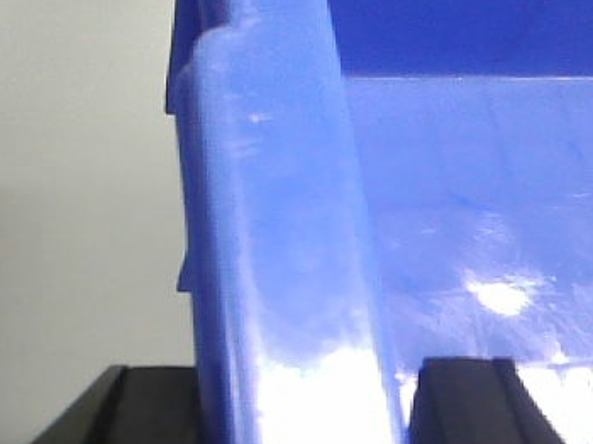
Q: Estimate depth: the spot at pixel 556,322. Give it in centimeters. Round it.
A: 29 centimeters
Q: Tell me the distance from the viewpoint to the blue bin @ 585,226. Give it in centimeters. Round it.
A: 31 centimeters
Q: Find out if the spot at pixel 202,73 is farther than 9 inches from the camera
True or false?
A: false
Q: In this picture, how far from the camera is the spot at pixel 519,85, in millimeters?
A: 313 millimeters
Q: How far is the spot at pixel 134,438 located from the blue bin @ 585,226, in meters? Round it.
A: 0.25 meters
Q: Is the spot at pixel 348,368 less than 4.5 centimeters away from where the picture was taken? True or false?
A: false
